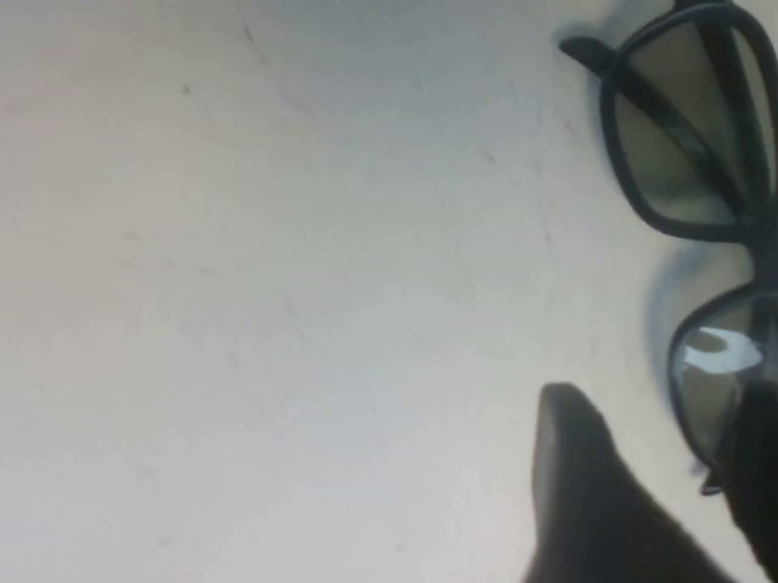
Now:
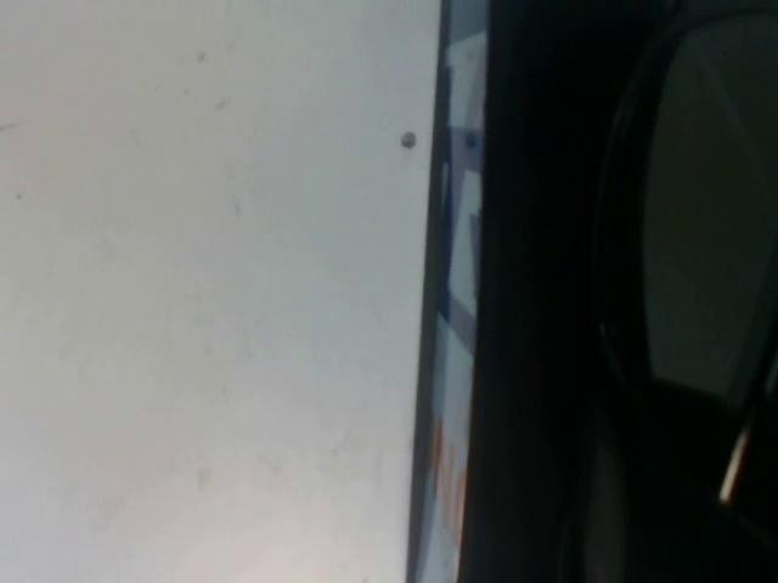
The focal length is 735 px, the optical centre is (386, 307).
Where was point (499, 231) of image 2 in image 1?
out of view
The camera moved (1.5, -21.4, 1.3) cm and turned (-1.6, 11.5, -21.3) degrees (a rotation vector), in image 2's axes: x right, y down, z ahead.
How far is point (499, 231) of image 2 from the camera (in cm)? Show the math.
Match in image 1: out of view, so can't triangulate
Depth by eye ~ 13.7 cm
